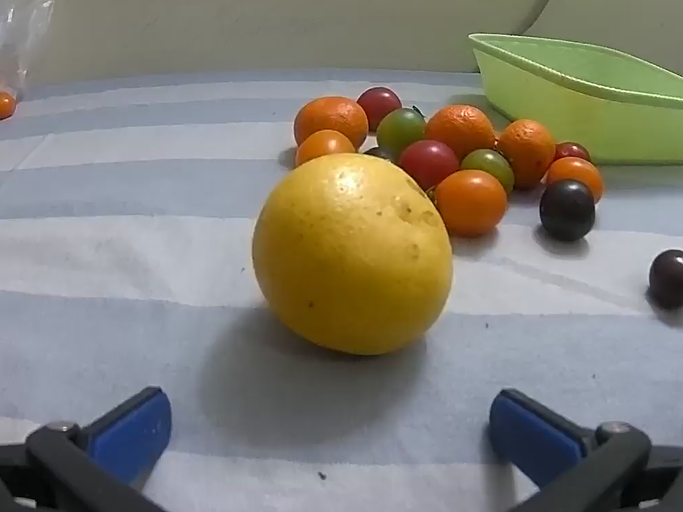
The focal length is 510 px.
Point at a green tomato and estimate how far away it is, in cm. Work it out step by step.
Pixel: (402, 127)
Edges: (378, 143), (421, 116)
Span in pixels = √((421 − 378)² + (143 − 116)²) = 51 px
True span ≈ 2.9 cm
Depth = focal length × true span ÷ span in pixels = 510 × 2.9 ÷ 51 = 29.0 cm
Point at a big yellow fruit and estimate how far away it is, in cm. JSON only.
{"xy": [353, 262], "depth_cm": 14.4}
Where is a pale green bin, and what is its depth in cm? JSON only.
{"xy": [626, 109], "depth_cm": 26.9}
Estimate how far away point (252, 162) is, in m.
0.31
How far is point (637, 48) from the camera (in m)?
0.46
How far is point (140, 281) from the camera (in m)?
0.23
